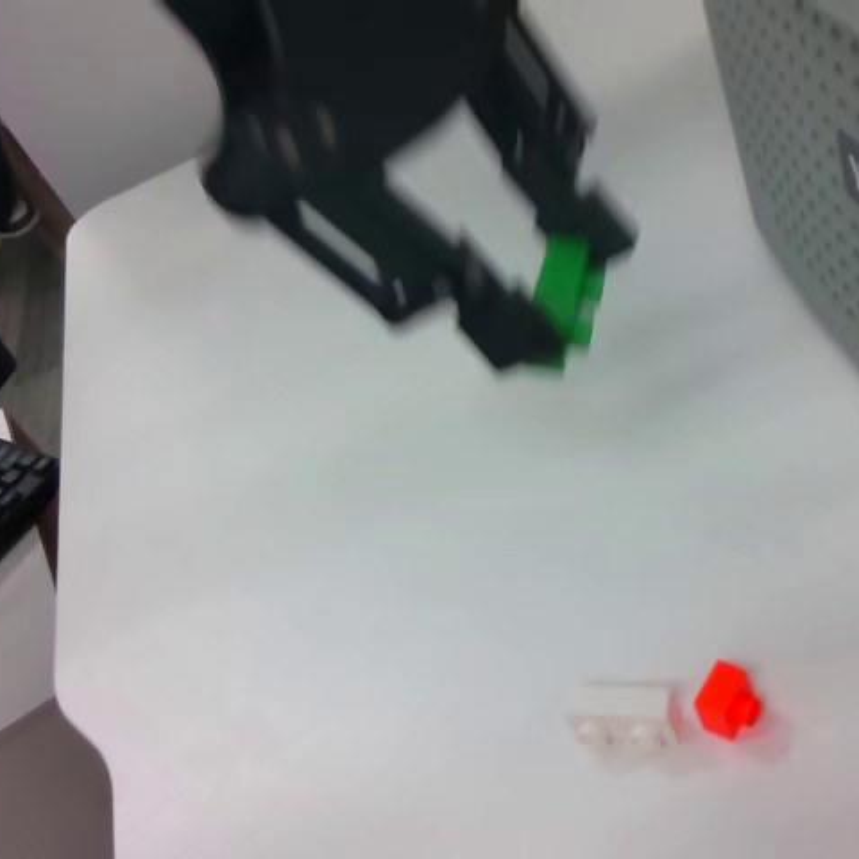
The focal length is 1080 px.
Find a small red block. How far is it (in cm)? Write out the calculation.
Pixel: (729, 707)
Edges: (713, 732), (747, 673)
Apparent size = √((747 - 713)² + (732 - 673)²) = 68 px
Actual size ≈ 1.9 cm
Distance from the camera = focal length · actual size / apparent size = 1080 · 1.9 / 68 = 30.2 cm
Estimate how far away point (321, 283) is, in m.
0.54
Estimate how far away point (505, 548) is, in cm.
38.5
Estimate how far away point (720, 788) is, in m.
0.30
